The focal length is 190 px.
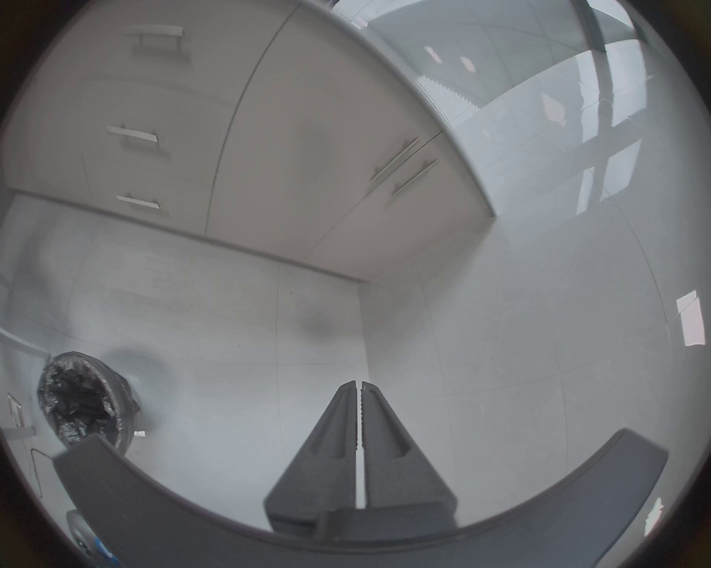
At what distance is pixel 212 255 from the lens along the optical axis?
0.65m

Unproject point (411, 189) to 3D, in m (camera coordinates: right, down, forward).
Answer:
(0.156, -0.263, 0.486)

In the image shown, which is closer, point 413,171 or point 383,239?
point 413,171

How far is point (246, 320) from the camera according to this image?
65.5 centimetres

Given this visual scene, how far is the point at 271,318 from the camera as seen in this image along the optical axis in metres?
0.73

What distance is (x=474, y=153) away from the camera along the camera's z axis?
2.182 ft

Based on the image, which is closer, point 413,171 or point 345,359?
point 413,171

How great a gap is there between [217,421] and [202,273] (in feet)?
1.69

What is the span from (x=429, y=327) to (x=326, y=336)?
0.46 m

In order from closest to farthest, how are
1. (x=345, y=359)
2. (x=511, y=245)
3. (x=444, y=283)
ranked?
(x=511, y=245) < (x=444, y=283) < (x=345, y=359)

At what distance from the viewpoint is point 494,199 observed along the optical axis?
595 mm

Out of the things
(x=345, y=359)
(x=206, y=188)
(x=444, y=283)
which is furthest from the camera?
(x=345, y=359)

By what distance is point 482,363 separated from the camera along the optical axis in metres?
0.55

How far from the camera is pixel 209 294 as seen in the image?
23.36 inches

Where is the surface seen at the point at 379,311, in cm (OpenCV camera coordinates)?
(12.5, 13.5, 95.3)

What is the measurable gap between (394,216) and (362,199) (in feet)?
0.43

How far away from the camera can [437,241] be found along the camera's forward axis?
73.4 centimetres

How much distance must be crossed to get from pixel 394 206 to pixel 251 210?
0.41 m

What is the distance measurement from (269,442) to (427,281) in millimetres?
866

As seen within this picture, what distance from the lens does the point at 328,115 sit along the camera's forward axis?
0.955ft

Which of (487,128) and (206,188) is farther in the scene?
(487,128)

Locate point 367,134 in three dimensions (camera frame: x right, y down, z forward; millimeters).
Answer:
(27, -314, 338)

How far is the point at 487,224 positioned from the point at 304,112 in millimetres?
684
